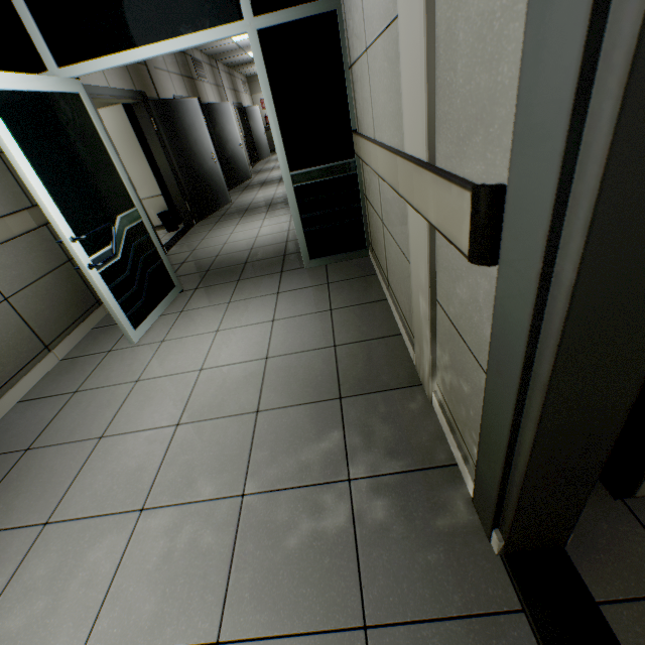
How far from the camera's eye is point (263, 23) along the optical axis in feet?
7.99

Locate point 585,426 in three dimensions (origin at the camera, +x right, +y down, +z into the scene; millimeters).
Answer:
(604, 240, 742)

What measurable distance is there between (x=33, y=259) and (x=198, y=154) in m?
4.49

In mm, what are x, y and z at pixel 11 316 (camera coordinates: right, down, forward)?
(-2485, -44, 2578)

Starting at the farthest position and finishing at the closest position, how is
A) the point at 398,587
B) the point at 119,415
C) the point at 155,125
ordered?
the point at 155,125, the point at 119,415, the point at 398,587

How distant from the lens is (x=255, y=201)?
7.19 metres

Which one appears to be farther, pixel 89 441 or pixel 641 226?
pixel 89 441

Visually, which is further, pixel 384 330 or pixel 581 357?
pixel 384 330

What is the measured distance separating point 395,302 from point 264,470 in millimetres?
1463

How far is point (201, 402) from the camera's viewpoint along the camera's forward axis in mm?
2080

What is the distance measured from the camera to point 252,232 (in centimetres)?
514

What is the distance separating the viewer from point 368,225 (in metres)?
3.24

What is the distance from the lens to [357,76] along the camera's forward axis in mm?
2268

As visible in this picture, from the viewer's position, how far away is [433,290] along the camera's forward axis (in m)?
1.34

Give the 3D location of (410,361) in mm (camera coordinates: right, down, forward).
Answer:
(552, 243, 2018)

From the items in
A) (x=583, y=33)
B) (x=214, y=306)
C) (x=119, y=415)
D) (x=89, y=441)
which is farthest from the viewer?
(x=214, y=306)

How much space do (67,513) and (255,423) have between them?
3.25 ft

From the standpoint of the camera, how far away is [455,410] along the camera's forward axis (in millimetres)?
1386

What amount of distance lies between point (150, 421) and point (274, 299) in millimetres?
1475

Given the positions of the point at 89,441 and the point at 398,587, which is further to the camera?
the point at 89,441

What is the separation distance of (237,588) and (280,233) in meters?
4.29

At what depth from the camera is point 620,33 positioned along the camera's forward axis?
1.26 ft

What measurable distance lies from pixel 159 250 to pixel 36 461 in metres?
2.15
